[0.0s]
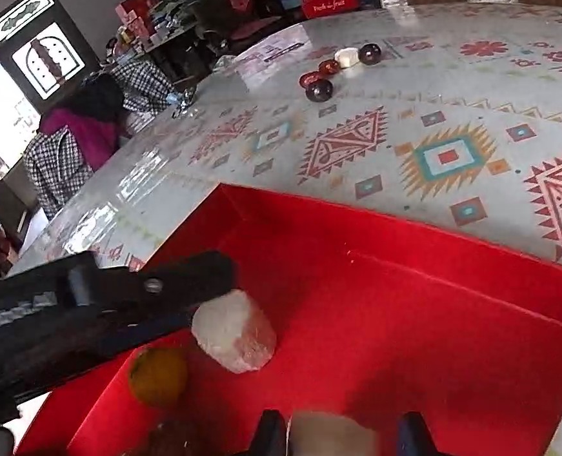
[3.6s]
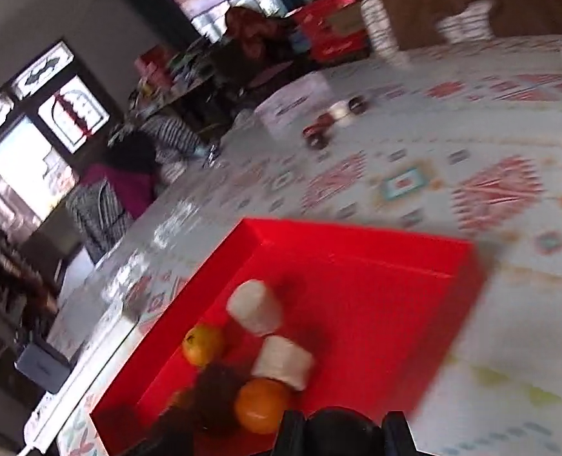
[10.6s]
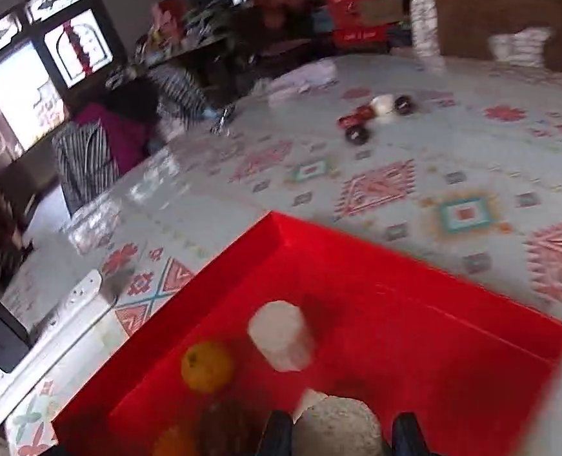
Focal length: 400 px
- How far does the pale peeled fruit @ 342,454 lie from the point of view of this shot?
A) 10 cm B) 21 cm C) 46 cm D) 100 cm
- A
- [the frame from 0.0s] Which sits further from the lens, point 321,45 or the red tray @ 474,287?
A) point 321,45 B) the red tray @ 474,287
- A
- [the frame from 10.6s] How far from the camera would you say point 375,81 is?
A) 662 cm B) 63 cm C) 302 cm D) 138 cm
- B
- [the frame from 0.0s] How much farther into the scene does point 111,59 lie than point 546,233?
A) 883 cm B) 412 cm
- B
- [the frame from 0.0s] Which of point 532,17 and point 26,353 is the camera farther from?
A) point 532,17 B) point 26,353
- A
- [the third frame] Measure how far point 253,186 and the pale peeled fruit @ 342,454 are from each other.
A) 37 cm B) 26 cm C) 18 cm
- A
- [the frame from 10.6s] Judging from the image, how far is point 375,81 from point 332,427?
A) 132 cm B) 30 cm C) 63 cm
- C
